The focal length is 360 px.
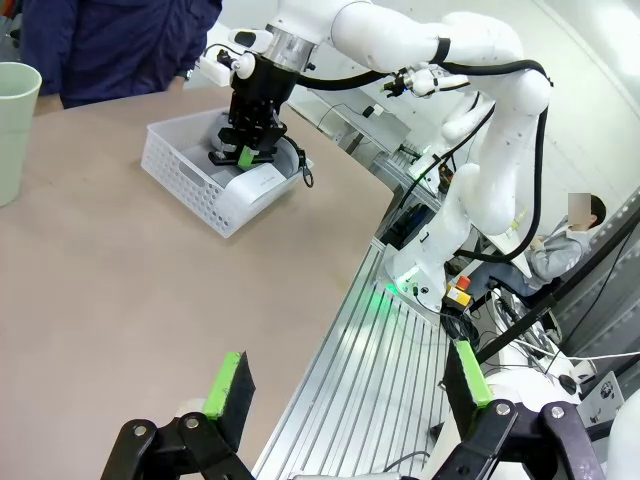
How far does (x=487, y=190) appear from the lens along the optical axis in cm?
74.5

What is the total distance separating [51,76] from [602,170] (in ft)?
13.282

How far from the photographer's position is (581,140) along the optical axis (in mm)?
2763

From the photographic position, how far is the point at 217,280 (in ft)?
1.566

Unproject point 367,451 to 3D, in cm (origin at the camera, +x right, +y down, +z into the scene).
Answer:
(8.4, 36.3, 56.5)

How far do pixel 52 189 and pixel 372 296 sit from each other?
74.2 cm

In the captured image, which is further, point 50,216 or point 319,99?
point 319,99

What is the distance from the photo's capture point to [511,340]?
56.3 centimetres

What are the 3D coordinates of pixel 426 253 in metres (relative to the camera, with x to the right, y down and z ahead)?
(0.290, 0.022, 0.960)

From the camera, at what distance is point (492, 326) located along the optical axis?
1035mm

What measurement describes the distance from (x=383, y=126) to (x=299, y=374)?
2004mm

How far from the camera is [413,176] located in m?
2.008

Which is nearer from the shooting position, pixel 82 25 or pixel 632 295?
pixel 82 25

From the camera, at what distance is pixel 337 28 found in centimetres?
44.8

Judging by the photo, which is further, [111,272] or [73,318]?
[111,272]

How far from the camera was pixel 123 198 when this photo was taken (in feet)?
1.542

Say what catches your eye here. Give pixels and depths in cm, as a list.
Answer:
- basket (185, 174): 51.0 cm

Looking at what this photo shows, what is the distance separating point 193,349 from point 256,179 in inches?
11.36
